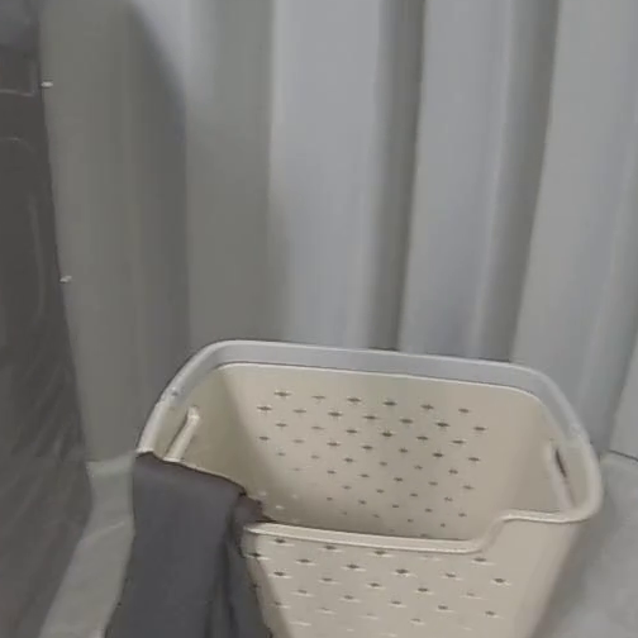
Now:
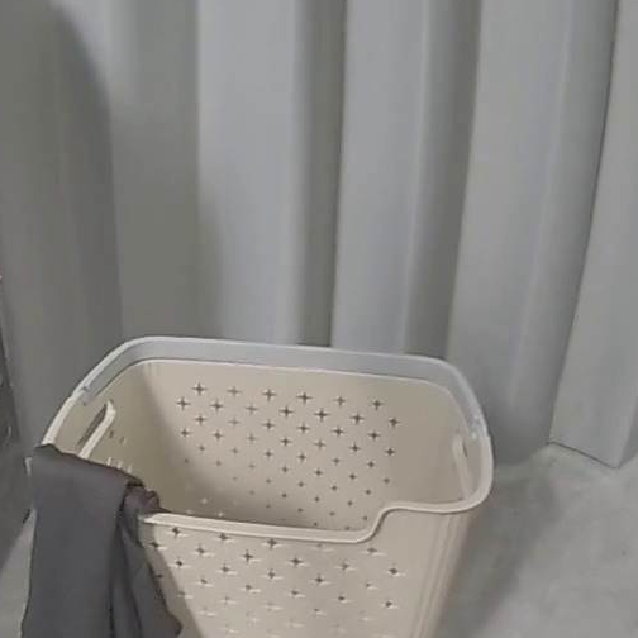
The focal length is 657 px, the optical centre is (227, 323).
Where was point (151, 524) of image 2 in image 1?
[255, 534]
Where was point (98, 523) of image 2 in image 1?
[205, 534]
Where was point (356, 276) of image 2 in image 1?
[425, 281]
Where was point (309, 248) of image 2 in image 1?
[381, 252]
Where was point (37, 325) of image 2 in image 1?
[102, 328]
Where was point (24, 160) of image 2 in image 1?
[92, 157]
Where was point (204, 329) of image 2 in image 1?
[283, 334]
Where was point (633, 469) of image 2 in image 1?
out of view
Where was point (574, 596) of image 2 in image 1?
out of view
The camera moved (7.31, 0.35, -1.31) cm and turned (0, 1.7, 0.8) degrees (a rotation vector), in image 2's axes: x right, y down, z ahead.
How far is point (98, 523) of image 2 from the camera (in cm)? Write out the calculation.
Match in image 1: (205, 534)
Lens distortion: too large to triangulate
Depth ≈ 50.8 cm
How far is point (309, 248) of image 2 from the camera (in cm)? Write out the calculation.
Match in image 1: (381, 252)
Lens distortion: small
With the camera's turn undone = (381, 252) rotated by (0, -1.7, -0.8) degrees = (360, 250)
Disparity in x = 360 − 309 = 51 px
Pixels from centre = 360 − 227 = 133 px
Depth = (focal length × move right − pixels from centre × move ahead) ÷ disparity = (657 × 7.31 − 133 × (-1.31)) ÷ 51 = (4802.67 − (-174.23)) ÷ 51 = 4976.9 ÷ 51 = 97.6 cm
